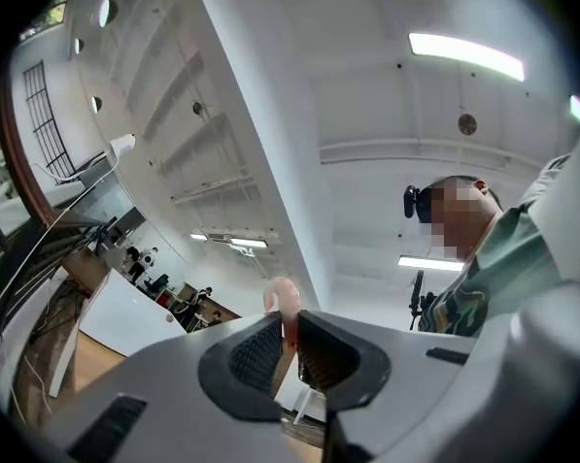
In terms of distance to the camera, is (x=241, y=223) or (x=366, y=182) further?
(x=241, y=223)

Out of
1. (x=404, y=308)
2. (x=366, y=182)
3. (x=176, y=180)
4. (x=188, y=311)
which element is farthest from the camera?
(x=176, y=180)

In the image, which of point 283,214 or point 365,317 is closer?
point 283,214

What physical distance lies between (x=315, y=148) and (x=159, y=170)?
5.80 metres

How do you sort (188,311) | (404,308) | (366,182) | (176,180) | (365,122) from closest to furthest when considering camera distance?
(365,122) → (366,182) → (404,308) → (188,311) → (176,180)

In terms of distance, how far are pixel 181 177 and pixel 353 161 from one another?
494.7cm

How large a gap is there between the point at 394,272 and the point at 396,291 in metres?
0.58

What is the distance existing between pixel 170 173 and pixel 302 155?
5.08 metres

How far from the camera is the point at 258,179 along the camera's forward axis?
3.885 feet

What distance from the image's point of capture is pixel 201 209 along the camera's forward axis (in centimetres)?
451.2

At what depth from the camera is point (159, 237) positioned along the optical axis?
14.875 ft

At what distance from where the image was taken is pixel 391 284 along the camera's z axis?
291.7 cm

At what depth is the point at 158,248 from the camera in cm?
448.2

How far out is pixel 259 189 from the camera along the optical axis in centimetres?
126.4

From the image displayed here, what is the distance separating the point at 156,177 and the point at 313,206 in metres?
6.17

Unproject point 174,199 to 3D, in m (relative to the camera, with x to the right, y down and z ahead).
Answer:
(-4.490, -1.294, 4.781)

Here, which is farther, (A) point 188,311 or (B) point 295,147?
(A) point 188,311

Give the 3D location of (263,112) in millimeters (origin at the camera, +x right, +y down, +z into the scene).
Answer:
(-199, -941, 968)

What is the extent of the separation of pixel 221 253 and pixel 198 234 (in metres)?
1.32

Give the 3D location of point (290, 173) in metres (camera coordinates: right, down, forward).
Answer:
(0.002, -0.558, 1.354)

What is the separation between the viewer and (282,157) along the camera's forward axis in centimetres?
122.7

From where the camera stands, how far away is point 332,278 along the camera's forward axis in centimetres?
323.1

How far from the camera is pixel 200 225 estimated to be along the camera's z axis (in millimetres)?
5284
